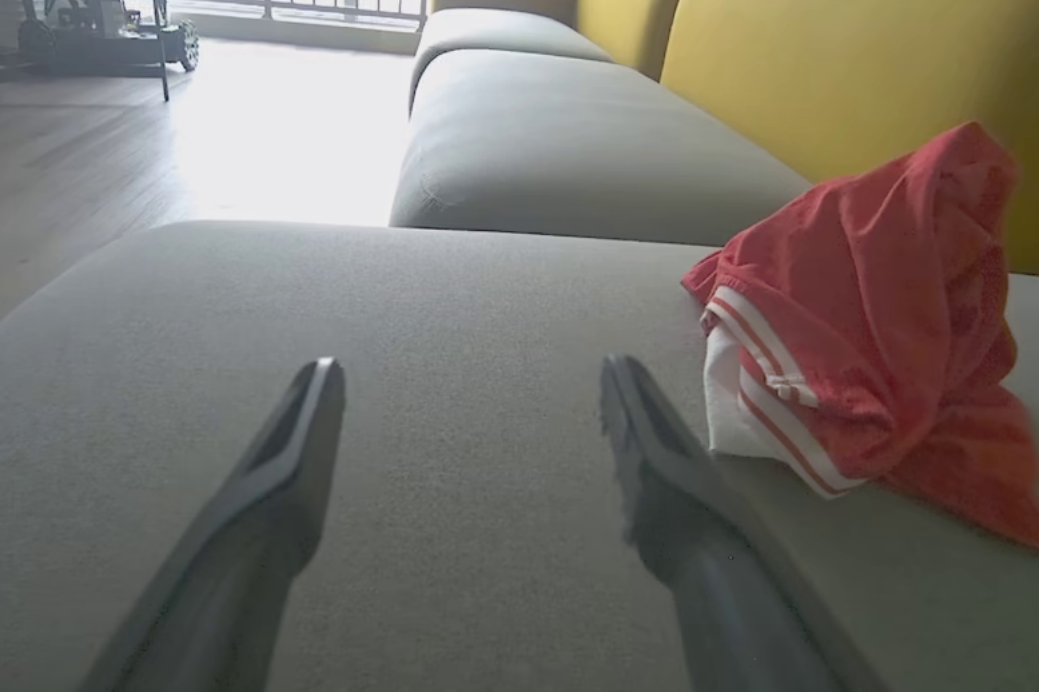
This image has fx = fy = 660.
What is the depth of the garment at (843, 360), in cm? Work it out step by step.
Actual size ≈ 15.0 cm
Edge pixels: (706, 379), (1011, 339)
Size in pixels = √((1011 − 706)² + (379 − 339)²) = 308 px
Distance = focal length × actual size ÷ size in pixels = 660 × 15.0 ÷ 308 = 32.1 cm
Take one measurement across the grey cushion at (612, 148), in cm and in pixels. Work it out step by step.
Actual size ≈ 53.5 cm
Edge pixels: (412, 136), (774, 158)
Size in pixels = √((774 − 412)² + (158 − 136)²) = 363 px
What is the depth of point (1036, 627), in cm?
25.0
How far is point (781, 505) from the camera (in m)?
0.29
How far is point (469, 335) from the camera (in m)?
0.39
